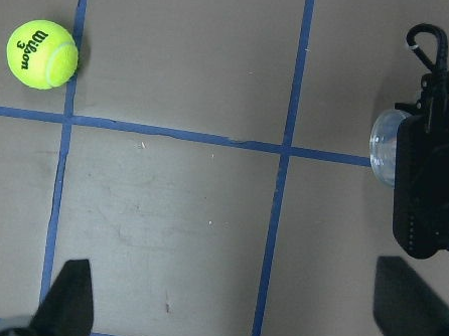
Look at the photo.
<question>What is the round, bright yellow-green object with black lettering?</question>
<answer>A tennis ball</answer>
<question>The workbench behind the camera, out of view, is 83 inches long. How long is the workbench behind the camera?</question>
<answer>The workbench behind the camera is 83 inches long.</answer>
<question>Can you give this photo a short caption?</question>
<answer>Objects on a blue-taped grey surface</answer>
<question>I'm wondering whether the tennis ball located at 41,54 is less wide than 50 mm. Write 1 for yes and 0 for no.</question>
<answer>0</answer>
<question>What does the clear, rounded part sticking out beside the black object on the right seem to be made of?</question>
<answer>Clear plastic or glass</answer>
